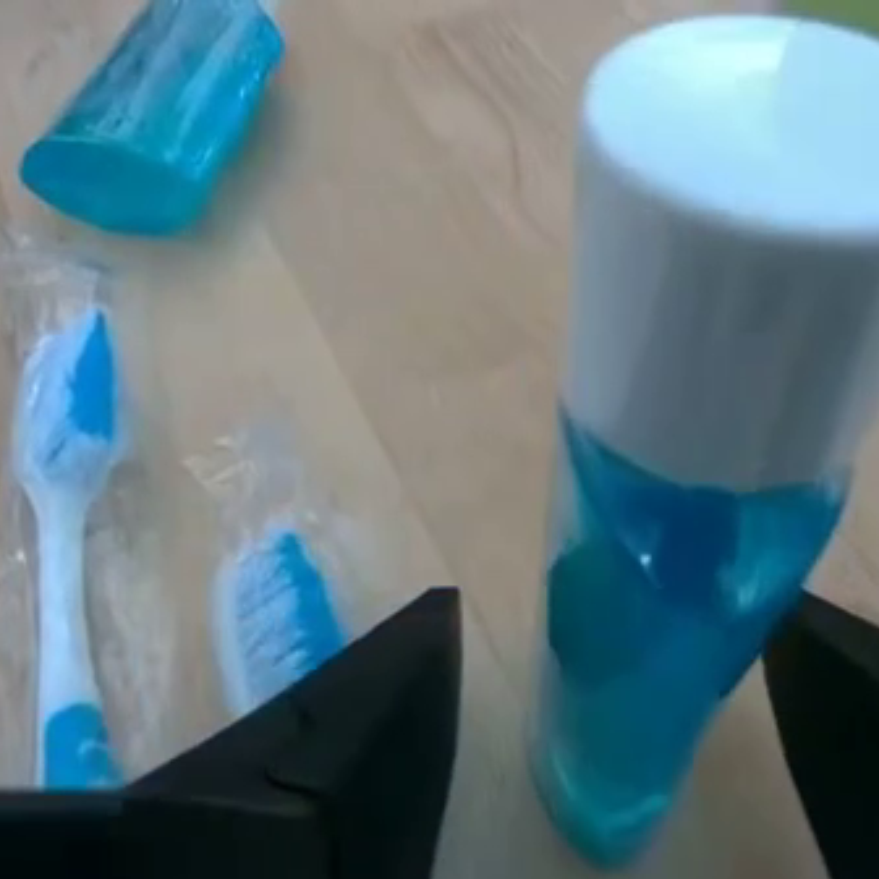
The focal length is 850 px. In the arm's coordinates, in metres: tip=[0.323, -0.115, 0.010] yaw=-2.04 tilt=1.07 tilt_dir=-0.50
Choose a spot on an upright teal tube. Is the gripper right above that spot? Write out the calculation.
Upright teal tube: pixel (697, 576)
Going straight down, the gripper lands at: (613, 617)
Offset right in the picture ~ -0.001 m
Offset up in the picture ~ -0.023 m, ignoring height (the point only appears above the landing spot because of the viewpoint)
Picture right, in the arm's axes = (cos(yaw), sin(yaw)) = (cos(-2.04), sin(-2.04)) = (-0.452, -0.892)
Picture up, in the arm's axes = (-sin(yaw), cos(yaw)) = (0.892, -0.452)
Move = offset right * picture right + offset up * picture up = -0.001 * (-0.452, -0.892) + (-0.023) * (0.892, -0.452) = (-0.020, 0.011) m
Target = tip + move = (0.323, -0.115) + (-0.020, 0.011) = (0.303, -0.104) m
Distance to move = sqrt((-0.020)**2 + 0.011**2) = 0.023 m
Lined up (within 0.02 m)? 0.023 >= 0.02, so no
